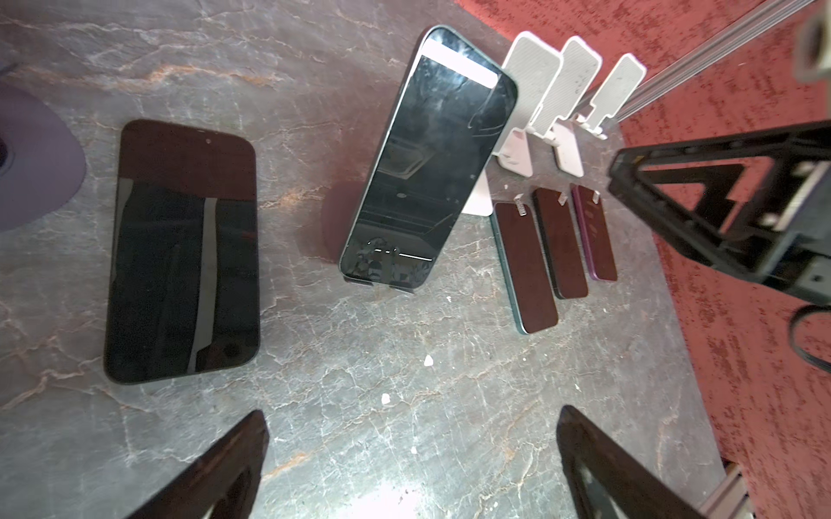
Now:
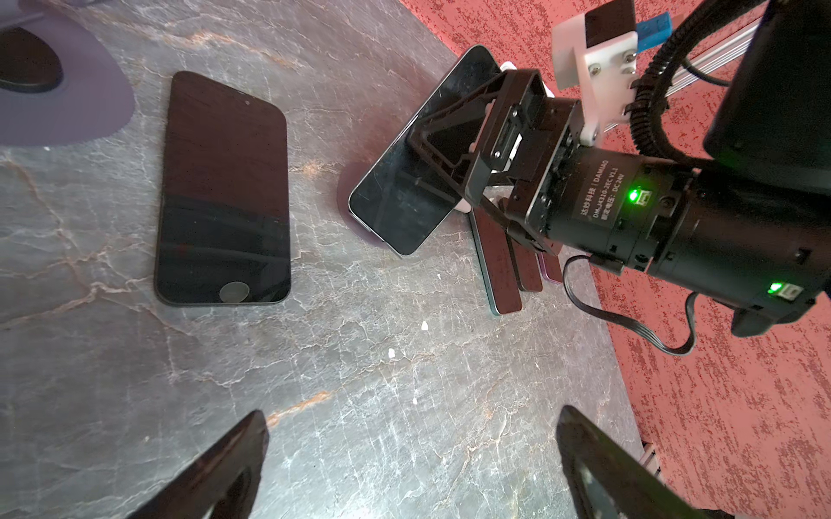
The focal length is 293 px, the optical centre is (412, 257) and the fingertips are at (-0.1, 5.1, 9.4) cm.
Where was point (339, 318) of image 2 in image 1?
[321, 368]
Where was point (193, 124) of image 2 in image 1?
[146, 178]
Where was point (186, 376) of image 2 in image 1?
[145, 456]
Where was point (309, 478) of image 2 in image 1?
out of view
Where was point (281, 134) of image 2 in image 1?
[249, 168]
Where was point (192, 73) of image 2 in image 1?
[146, 120]
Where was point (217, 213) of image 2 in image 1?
[174, 273]
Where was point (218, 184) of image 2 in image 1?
[175, 241]
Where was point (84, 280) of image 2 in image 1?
[34, 369]
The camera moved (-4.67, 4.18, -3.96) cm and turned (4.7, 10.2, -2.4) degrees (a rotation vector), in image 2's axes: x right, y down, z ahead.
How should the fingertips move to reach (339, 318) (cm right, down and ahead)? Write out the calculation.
Match in image 1: (321, 368)
Lens distortion: small
Corrected for the turn = (321, 368) rotated by (-4.7, -10.2, 2.4) degrees = (249, 401)
Shift in x = 249 − 339 = -90 px
Pixels from centre = 249 − 412 = -163 px
Depth = (focal length × move right − pixels from centre × move ahead) / shift = (293 × (-4.67) − (-163) × (-3.96)) / (-90) = (-1368.31 − 645.48) / (-90) = -2013.79 / (-90) = 22.4 cm
Right of the camera ≈ -5.6 cm
Down from the camera ≈ 4.4 cm
Offset = (right, down, depth) − fingertips = (-5.6, 4.4, 22.4) − (-0.1, 5.1, 9.4) = (-5.5, -0.7, 13.0) cm
If I closed now, would that point be between the fingertips? no
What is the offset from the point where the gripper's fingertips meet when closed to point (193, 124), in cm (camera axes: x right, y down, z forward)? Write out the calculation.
Match in image 1: (146, 178)
Lens distortion: small
Corrected for the turn = (146, 178) rotated by (-4.7, -10.2, 2.4) degrees = (44, 175)
Shift in x = 44 − 193 = -149 px
Pixels from centre = 44 − 412 = -368 px
Depth = (focal length × move right − pixels from centre × move ahead) / shift = (293 × (-4.67) − (-368) × (-3.96)) / (-149) = (-1368.31 − 1457.28) / (-149) = -2825.59 / (-149) = 19.0 cm
Right of the camera ≈ -14.3 cm
Down from the camera ≈ -8.1 cm
Offset = (right, down, depth) − fingertips = (-14.3, -8.1, 19.0) − (-0.1, 5.1, 9.4) = (-14.2, -13.2, 9.6) cm
If I closed now, would that point be between the fingertips? no
